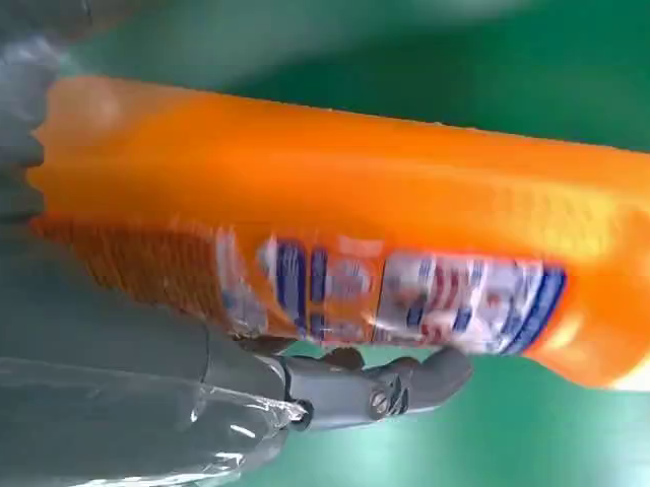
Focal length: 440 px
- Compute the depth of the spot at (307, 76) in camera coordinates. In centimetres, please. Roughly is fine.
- 18 cm, roughly.
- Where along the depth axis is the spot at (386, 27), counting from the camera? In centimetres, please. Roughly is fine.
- Close to 16 cm.
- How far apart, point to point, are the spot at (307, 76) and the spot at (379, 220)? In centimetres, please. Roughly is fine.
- Somewhere around 8 cm.
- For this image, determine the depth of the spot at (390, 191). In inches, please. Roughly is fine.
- It's roughly 5 in from the lens.
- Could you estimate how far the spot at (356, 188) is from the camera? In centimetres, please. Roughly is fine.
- Estimated at 13 cm.
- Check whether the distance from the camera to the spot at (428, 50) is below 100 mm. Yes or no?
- No.
